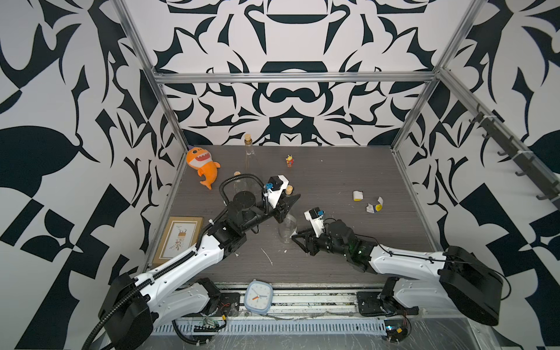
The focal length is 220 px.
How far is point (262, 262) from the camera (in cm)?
85.2
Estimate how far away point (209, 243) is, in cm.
53.5
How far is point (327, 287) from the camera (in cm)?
81.2
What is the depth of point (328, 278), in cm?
81.4
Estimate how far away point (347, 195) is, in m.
1.037
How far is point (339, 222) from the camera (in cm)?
65.6
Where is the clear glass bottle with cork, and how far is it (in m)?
(249, 167), 0.906 m
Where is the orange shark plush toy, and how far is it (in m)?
(207, 168), 1.063 m
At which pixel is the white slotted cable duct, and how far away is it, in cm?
(322, 326), 72.1 cm
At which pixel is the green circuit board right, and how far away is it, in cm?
(396, 330), 72.0 cm
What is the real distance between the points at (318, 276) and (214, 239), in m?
0.469
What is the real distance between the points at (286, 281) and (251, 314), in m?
0.159
